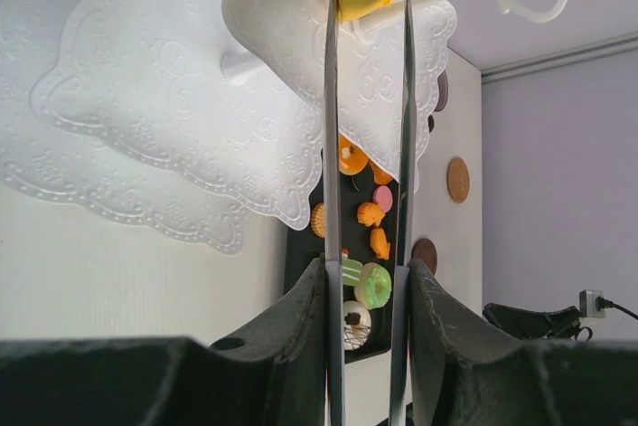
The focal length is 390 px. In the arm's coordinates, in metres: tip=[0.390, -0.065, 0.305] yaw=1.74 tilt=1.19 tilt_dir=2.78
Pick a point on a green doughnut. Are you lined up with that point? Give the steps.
Green doughnut: at (373, 288)
Where the gripper would land, going straight down: (107, 250)
Error right in the picture ≈ 0.337 m
Error up in the picture ≈ -0.068 m
Picture right, in the arm's axes = (cos(yaw), sin(yaw)) = (cos(1.74), sin(1.74)) = (-0.168, 0.986)
Picture up, in the arm's axes = (-sin(yaw), cos(yaw)) = (-0.986, -0.168)
Move = error right × picture right + error up × picture up = 0.337 × (-0.168, 0.986) + (-0.068) × (-0.986, -0.168) = (0.010, 0.344) m
New position = tip + move = (0.390, -0.065) + (0.010, 0.344) = (0.400, 0.279) m
Distance to move = √(0.010² + 0.344²) = 0.344 m
Lined up (within 0.02 m)? 0.344 ≥ 0.02, so no
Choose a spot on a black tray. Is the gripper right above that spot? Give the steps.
Black tray: at (304, 243)
Where the gripper would land, going straight down: (107, 250)
Error right in the picture ≈ 0.224 m
Error up in the picture ≈ 0.001 m
Picture right, in the arm's axes = (cos(yaw), sin(yaw)) = (cos(1.74), sin(1.74)) = (-0.168, 0.986)
Picture up, in the arm's axes = (-sin(yaw), cos(yaw)) = (-0.986, -0.168)
Move = error right × picture right + error up × picture up = 0.224 × (-0.168, 0.986) + 0.001 × (-0.986, -0.168) = (-0.039, 0.221) m
New position = tip + move = (0.390, -0.065) + (-0.039, 0.221) = (0.351, 0.156) m
Distance to move = √((-0.039)² + 0.221²) = 0.224 m
Lined up (within 0.02 m)? 0.224 ≥ 0.02, so no
